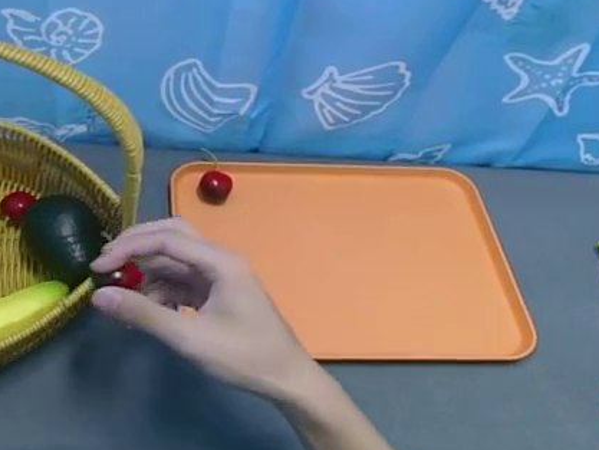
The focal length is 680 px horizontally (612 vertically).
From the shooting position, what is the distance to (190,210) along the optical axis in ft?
2.14

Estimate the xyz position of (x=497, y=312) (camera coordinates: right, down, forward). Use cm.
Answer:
(16.4, 8.1, 64.6)

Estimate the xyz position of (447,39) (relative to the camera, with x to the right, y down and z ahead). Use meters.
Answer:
(0.123, -0.176, 0.612)

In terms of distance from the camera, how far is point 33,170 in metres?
0.59

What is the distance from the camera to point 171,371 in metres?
0.55

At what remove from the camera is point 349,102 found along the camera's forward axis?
25.72 inches

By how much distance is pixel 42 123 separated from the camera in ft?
2.10

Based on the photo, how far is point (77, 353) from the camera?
54.4 cm

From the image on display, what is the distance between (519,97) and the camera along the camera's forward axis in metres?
0.69

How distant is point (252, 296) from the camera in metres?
0.41

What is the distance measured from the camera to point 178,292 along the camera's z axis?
45.9 cm

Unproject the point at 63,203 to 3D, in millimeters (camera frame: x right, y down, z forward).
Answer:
(-196, -19, 550)
